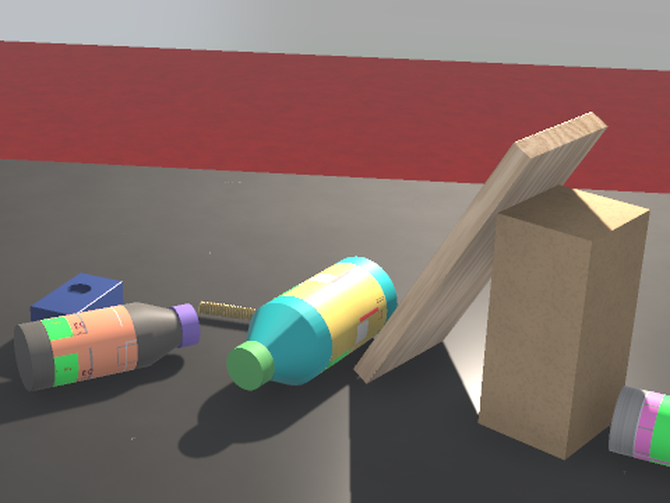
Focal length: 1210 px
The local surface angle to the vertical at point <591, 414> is 0°.
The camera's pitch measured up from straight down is 67°.
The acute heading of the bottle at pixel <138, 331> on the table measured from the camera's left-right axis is 29°.
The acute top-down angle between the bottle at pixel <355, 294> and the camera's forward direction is 32°.
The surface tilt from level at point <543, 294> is 90°.
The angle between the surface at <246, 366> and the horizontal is 90°.
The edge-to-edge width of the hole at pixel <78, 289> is 0.02 m.
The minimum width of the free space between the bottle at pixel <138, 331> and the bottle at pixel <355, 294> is 0.04 m.
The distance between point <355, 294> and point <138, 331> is 0.15 m.
